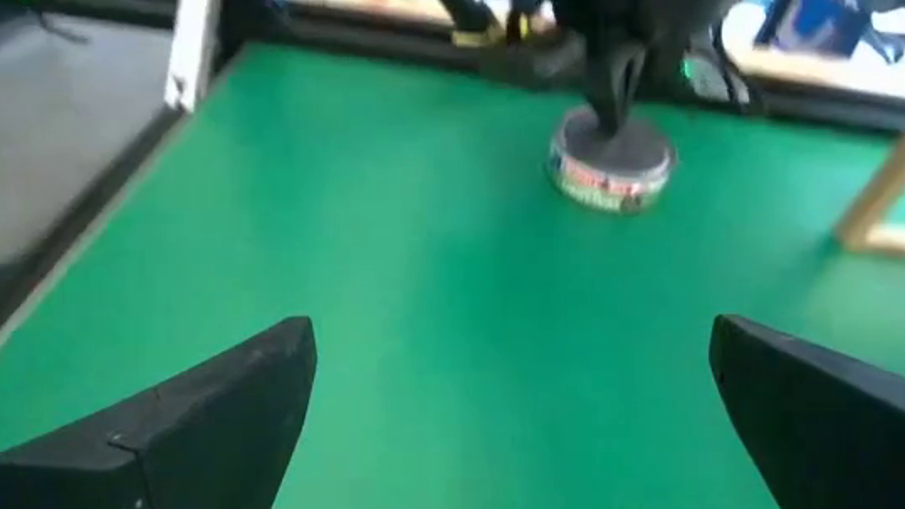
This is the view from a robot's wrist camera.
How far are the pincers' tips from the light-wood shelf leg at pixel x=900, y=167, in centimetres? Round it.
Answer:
Approximately 37 centimetres.
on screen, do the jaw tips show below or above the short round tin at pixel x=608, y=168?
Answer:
Below.
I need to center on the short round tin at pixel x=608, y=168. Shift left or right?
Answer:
Right.
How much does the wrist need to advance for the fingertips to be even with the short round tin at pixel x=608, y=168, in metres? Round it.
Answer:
Approximately 0.26 metres.
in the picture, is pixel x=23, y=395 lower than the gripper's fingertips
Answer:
Yes.
